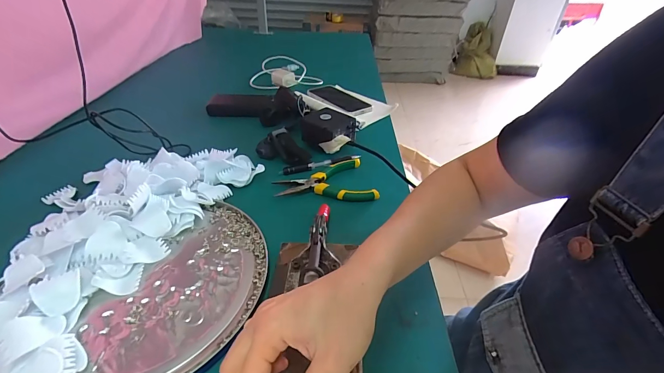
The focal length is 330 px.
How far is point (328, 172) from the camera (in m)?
0.507
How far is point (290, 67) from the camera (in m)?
0.879
